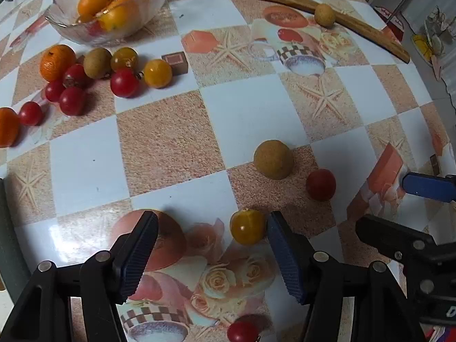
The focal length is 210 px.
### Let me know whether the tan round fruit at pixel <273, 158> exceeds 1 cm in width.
yes

